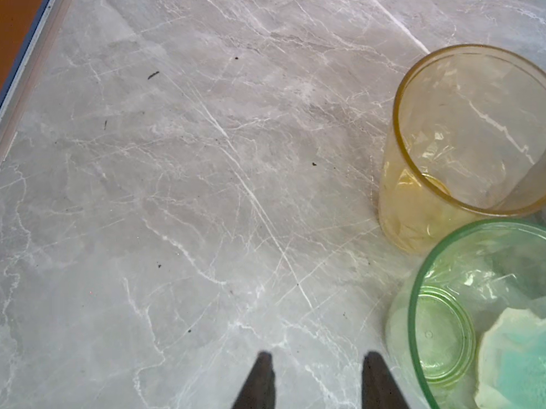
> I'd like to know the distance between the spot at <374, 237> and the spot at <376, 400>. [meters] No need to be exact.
~0.22 metres
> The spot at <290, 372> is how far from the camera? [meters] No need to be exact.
~0.27 metres
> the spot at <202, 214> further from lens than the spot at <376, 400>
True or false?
true
